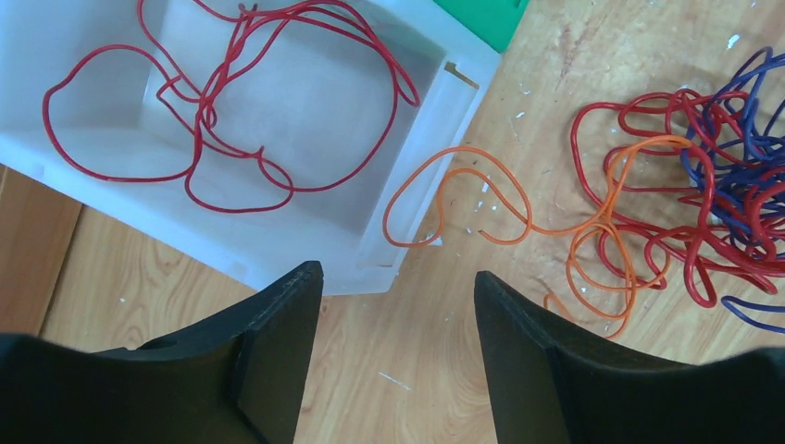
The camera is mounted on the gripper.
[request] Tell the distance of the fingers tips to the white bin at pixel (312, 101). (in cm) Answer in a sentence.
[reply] The Euclidean distance from the gripper fingertips to the white bin is 11.3 cm.
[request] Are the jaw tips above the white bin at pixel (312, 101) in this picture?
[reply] No.
